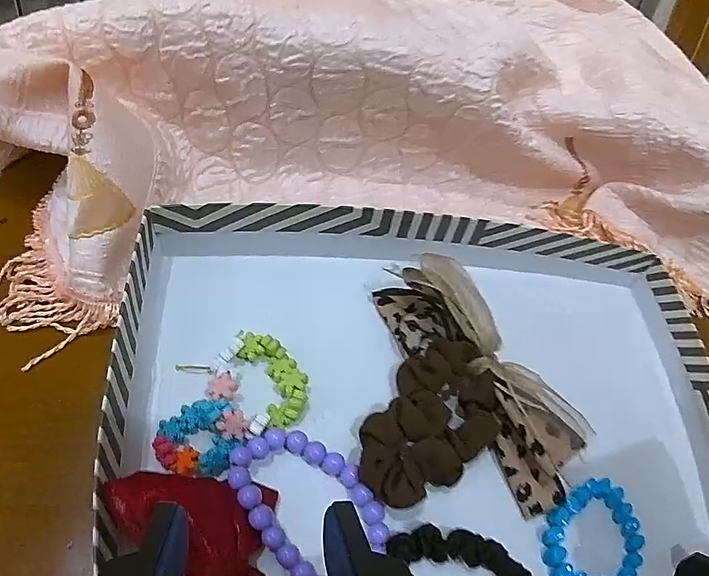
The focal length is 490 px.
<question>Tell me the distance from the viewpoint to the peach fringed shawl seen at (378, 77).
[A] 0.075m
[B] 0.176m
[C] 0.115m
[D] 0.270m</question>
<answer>D</answer>
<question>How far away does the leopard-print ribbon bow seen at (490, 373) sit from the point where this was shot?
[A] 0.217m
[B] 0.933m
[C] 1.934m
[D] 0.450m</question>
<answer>A</answer>
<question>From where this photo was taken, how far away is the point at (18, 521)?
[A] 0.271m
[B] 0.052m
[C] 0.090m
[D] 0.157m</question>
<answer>D</answer>
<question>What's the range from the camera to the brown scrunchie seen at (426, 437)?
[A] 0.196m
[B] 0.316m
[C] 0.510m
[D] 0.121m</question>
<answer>A</answer>
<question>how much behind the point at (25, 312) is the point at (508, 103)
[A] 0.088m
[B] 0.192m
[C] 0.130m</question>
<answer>A</answer>
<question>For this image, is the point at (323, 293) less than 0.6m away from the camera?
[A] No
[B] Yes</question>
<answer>B</answer>
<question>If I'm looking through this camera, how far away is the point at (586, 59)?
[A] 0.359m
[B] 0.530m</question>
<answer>A</answer>
